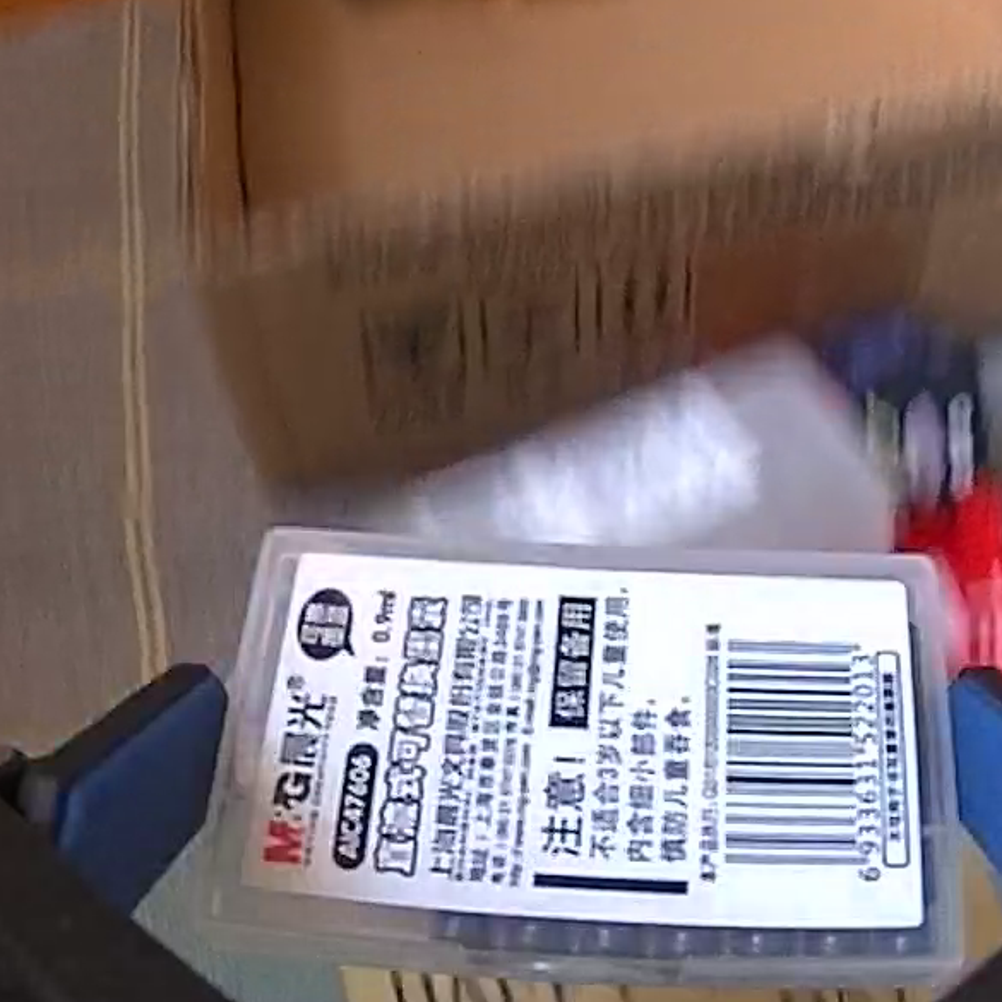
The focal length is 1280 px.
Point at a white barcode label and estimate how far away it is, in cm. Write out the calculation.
Location: (593, 745)
Endpoints: (263, 727), (915, 759)
Size in the image = √((915 - 263)² + (759 - 727)²) = 653 px
Physical size ≈ 7.3 cm
Distance from the camera = focal length · physical size / size in the image = 1280 · 7.3 / 653 = 14.3 cm
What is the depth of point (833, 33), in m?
0.388
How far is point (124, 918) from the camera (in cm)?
7.3
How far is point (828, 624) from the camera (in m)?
0.144
